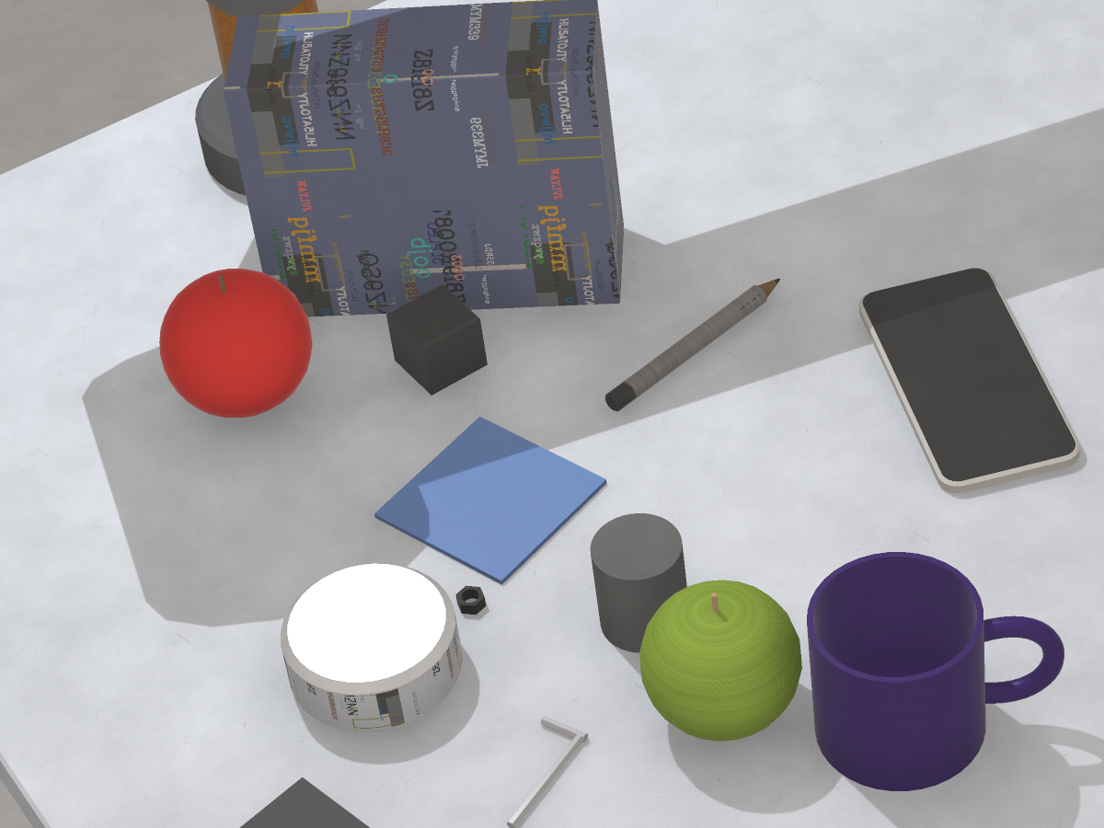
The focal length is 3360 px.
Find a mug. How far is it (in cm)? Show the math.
Location: (902, 638)
Edge pixels: (848, 778), (968, 581)
Span in pixels = sqrt((968 - 848)^2 + (778 - 581)^2) = 231 px
Physical span ≈ 10.8 cm
Depth = focal length * physical span / span in pixels = 3360 * 10.8 / 231 = 157.1 cm
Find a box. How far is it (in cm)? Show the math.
Location: (430, 155)
Edge pixels: (240, 169), (613, 149)
Span in pixels = sqrt((613 - 240)^2 + (169 - 149)^2) = 374 px
Physical span ≈ 19.6 cm
Depth = focal length * physical span / span in pixels = 3360 * 19.6 / 374 = 176.1 cm
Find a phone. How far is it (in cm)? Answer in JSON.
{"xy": [968, 381], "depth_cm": 173.0}
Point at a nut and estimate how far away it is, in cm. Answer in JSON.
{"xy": [470, 594], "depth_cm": 166.5}
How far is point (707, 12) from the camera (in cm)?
198.9
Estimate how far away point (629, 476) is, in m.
1.717
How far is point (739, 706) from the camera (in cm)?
154.2
